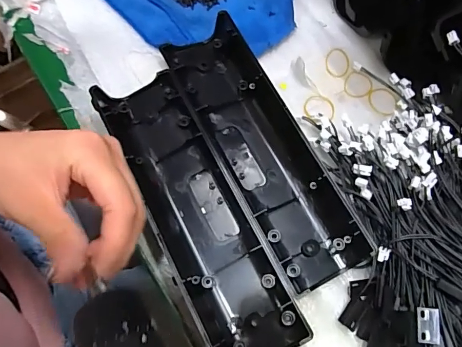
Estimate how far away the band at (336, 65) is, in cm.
40.4
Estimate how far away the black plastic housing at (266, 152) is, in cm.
33.6
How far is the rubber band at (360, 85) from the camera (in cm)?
39.4
